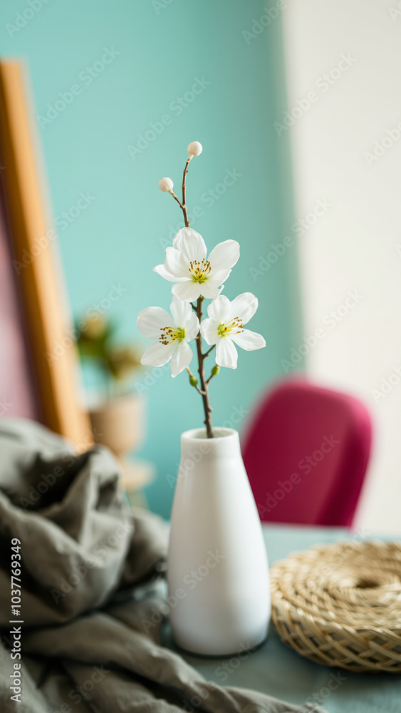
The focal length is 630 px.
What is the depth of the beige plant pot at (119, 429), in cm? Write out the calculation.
Opposite edges: (119, 395), (119, 457)
True size: about 18.9 cm
Apparent size = 457 - 395 = 62 px
Depth = focal length * true size / apparent size = 630 * 18.9 / 62 = 192.0 cm
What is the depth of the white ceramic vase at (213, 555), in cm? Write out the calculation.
Opposite edges: (214, 428), (227, 655)
True size: about 23.7 cm
Apparent size = sqrt((227 - 214)^2 + (655 - 428)^2) = 227 px
Depth = focal length * true size / apparent size = 630 * 23.7 / 227 = 65.8 cm
